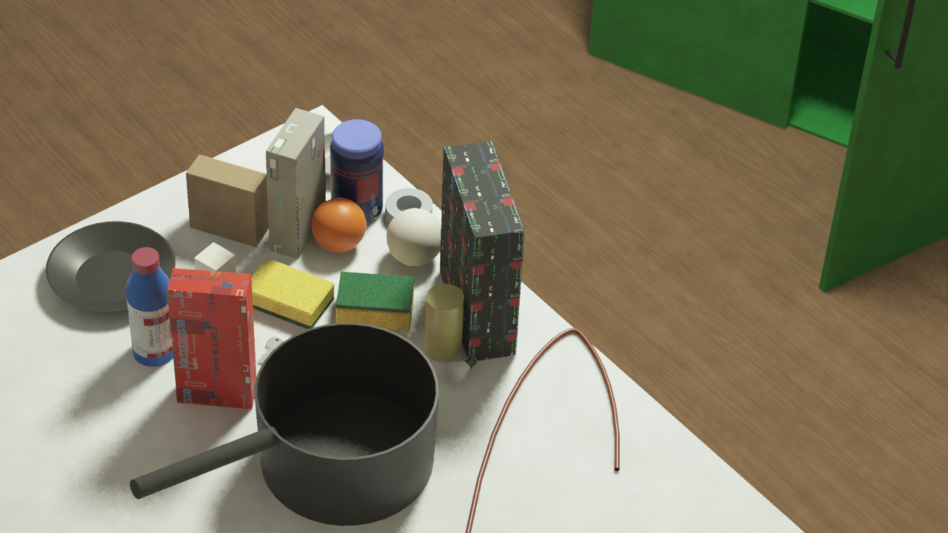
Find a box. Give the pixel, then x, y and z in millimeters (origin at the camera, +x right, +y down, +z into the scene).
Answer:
[482, 248], at (9, -20, 2455)

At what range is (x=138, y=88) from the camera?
4.225 metres

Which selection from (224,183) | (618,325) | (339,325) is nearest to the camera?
(339,325)

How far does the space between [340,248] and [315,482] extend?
1.332 ft

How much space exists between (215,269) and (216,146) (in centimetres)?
151.2

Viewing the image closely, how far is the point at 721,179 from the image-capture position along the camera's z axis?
4098mm

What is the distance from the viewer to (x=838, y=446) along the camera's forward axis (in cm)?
364.4

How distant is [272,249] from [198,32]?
1.734 meters

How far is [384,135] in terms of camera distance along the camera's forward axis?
13.623ft

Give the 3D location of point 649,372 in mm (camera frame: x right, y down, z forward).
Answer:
(298, 180, 3746)

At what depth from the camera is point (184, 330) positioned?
2436mm

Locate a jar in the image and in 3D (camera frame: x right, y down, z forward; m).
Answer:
(358,166), at (-0.140, -0.121, 2.667)

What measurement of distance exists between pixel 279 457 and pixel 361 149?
45.6 centimetres

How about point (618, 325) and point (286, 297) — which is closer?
point (286, 297)

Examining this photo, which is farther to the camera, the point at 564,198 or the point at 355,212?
the point at 564,198

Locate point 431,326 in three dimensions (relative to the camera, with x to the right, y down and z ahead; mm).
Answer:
(-49, 70, 2549)

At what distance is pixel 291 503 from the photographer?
7.900 ft

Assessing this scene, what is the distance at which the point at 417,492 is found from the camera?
2.430 meters

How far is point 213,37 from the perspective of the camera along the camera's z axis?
4342 mm
